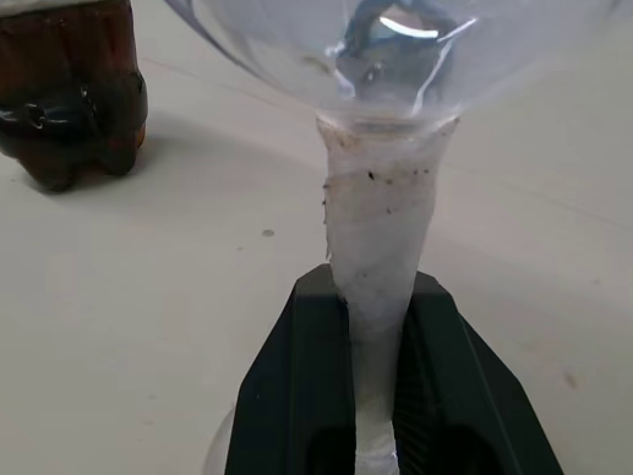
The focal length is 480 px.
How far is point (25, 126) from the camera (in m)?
0.18
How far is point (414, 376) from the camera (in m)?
0.07
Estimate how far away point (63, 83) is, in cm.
18.2
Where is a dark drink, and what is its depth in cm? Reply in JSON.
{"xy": [50, 81], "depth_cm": 18.0}
